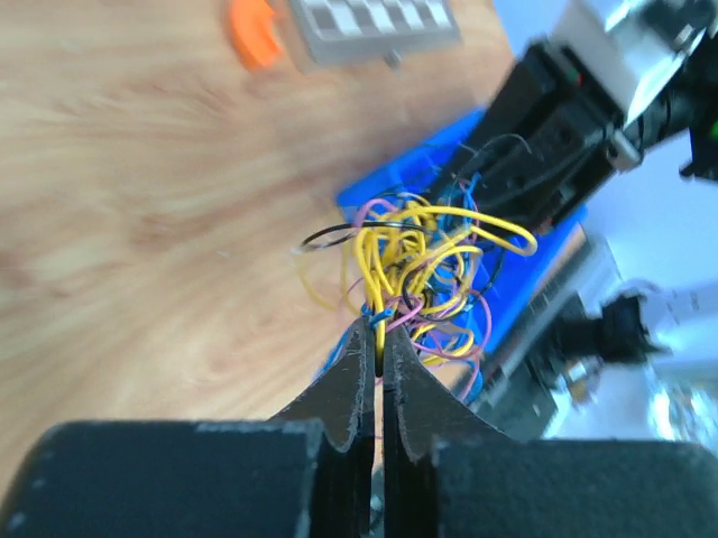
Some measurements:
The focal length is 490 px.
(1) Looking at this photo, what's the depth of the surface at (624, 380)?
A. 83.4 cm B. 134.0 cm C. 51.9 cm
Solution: A
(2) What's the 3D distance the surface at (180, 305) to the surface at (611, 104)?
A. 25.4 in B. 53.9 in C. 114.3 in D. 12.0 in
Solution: D
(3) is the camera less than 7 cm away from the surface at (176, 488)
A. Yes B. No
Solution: A
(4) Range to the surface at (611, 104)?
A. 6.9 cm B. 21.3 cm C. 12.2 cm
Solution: B
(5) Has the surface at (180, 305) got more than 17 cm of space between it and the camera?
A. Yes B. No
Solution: A
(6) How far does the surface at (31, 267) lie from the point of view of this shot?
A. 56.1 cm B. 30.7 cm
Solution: B
